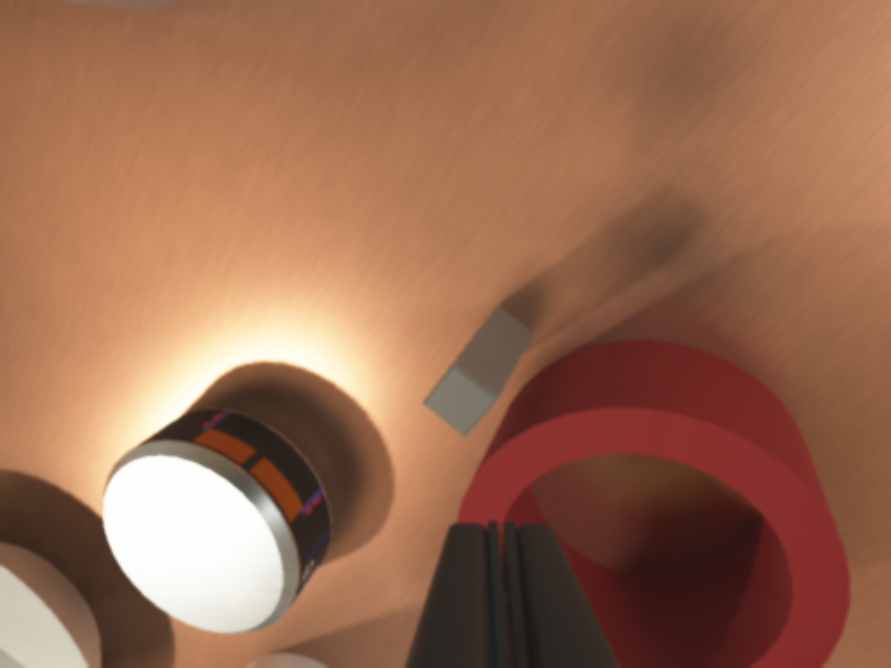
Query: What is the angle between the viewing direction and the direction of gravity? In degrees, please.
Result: 27 degrees.
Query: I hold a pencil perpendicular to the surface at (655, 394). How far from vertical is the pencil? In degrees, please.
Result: 90 degrees.
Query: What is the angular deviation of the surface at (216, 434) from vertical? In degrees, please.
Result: 0 degrees.
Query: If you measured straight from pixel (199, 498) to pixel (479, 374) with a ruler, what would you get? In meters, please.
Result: 0.125 m.
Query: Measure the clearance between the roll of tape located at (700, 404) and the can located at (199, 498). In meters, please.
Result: 0.068 m.
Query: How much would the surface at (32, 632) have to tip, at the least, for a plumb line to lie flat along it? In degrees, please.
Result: 90 degrees.
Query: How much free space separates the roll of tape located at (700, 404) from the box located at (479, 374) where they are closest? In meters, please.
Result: 0.009 m.
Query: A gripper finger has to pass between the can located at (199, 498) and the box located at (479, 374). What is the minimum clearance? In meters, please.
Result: 0.084 m.
